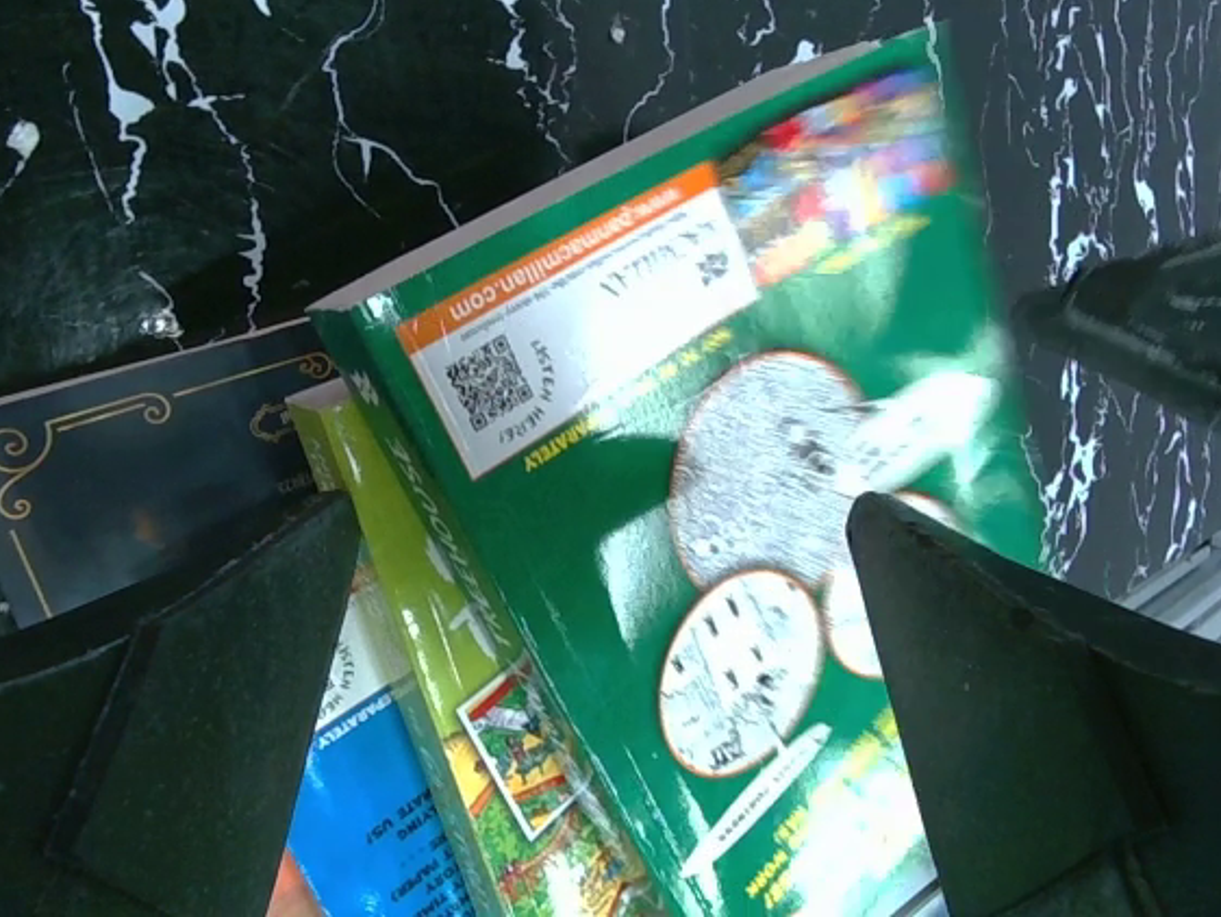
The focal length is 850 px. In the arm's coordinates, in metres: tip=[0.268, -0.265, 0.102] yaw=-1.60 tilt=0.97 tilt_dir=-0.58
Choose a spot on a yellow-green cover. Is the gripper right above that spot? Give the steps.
Yellow-green cover: at (533, 850)
Spot straight below the gripper: (595, 508)
Error right in the image ≈ 0.002 m
Error up in the image ≈ -0.079 m
Image right, in the arm's axes = (cos(yaw), sin(yaw)) = (cos(-1.60), sin(-1.60)) = (-0.029, -1.000)
Image up, in the arm's axes = (-sin(yaw), cos(yaw)) = (1.000, -0.029)
Move = error right · image right + error up · image up = 0.002 · (-0.029, -1.000) + (-0.079) · (1.000, -0.029) = (-0.079, 0.000) m
Goal = tip + move = (0.268, -0.265) + (-0.079, 0.000) = (0.189, -0.265) m
Length of the move = √((-0.079)² + 0.000²) = 0.079 m
Lined up (within 0.02 m)? 0.079 ≥ 0.02, so no
